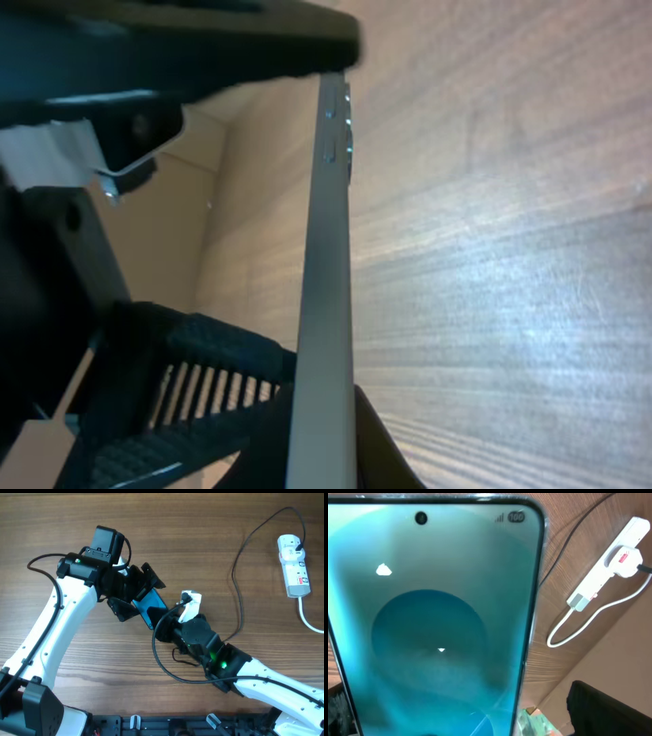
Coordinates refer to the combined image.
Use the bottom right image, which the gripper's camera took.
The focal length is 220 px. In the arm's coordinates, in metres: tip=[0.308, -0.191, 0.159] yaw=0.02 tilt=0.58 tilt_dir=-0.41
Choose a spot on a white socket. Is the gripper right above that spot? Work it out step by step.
White socket: at (609, 564)
Spot straight below the gripper: (461, 692)
Error right in the image: about 0.413 m
Error up in the image: about -0.098 m (measured in the arm's xy plane; from this camera angle, the point appears above the landing spot)
Image right, in the arm's axes = (cos(yaw), sin(yaw)) = (cos(0.02), sin(0.02)) = (1.000, 0.020)
Image up, in the arm's axes = (-sin(yaw), cos(yaw)) = (-0.020, 1.000)
Move = error right * image right + error up * image up = 0.413 * (1.000, 0.020) + (-0.098) * (-0.020, 1.000) = (0.415, -0.090) m
New position = tip + move = (0.308, -0.191) + (0.415, -0.090) = (0.723, -0.281) m
Distance to move = sqrt(0.415^2 + (-0.090)^2) = 0.425 m
Lined up (within 0.02 m)? 0.425 >= 0.02, so no
